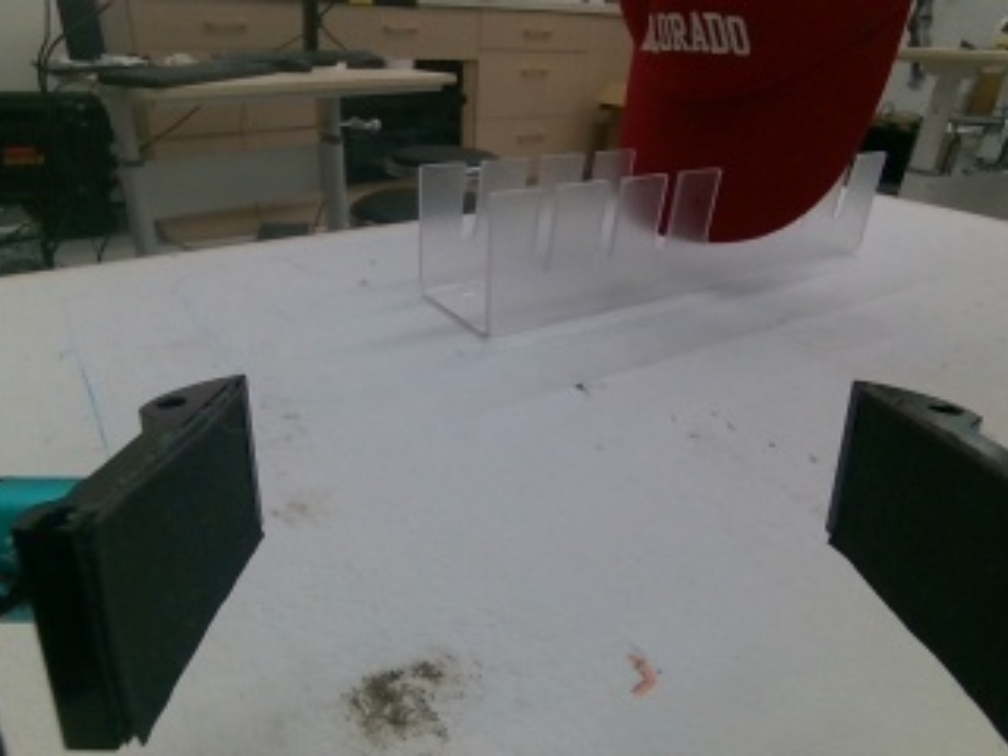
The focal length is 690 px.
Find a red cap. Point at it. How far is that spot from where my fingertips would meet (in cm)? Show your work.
Where the fingertips would meet: pixel (534, 423), depth ≈ 11.4 cm
Red cap: pixel (760, 70), depth ≈ 33.4 cm
Forward = object depth − fingertip depth = 33.4 − 11.4 = 22.0 cm
Right of the fingertips ≈ 13.0 cm
Down from the fingertips ≈ -15.9 cm
Distance = √(forward² + right² + down²) = √(22.0² + 13.0² + (-15.9)²) = 30.1 cm
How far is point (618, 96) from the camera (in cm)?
306.2
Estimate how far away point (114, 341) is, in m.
0.309
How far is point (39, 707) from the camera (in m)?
0.148
